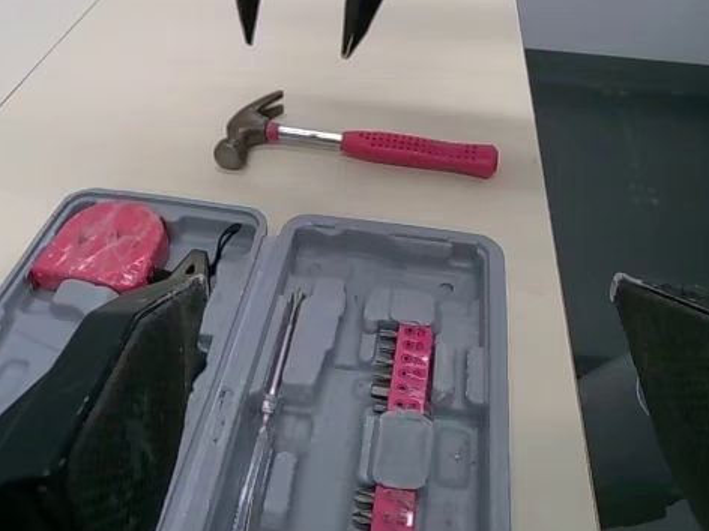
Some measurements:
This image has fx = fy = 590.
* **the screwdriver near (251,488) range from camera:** 23.4 centimeters
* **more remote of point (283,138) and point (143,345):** point (283,138)
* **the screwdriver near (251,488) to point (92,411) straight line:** 18.7 centimeters
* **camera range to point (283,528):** 23.3 centimeters
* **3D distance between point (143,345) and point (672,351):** 7.2 centimeters
